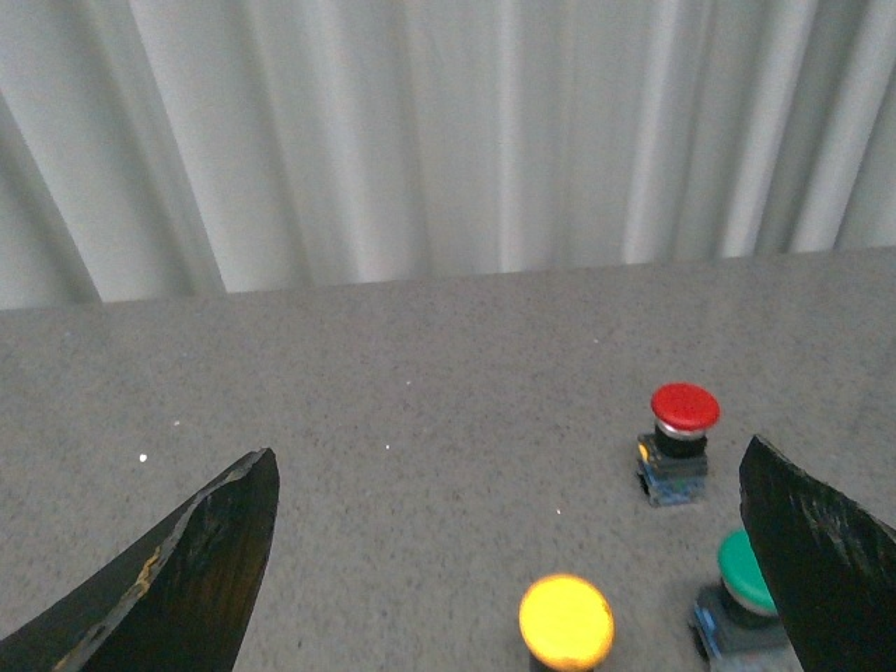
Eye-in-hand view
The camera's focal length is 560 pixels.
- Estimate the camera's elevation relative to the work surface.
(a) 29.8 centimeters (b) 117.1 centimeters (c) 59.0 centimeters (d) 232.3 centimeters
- (a) 29.8 centimeters
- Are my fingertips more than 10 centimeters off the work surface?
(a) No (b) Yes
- (b) Yes
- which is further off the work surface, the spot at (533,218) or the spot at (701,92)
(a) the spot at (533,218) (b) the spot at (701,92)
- (b) the spot at (701,92)
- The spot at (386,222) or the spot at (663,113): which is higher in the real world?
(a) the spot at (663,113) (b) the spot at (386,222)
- (a) the spot at (663,113)
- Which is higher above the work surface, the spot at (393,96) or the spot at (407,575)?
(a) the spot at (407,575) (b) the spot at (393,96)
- (b) the spot at (393,96)
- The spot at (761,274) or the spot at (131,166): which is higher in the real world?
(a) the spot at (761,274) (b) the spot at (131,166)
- (b) the spot at (131,166)
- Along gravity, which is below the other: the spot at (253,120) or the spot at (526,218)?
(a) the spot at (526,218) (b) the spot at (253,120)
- (a) the spot at (526,218)
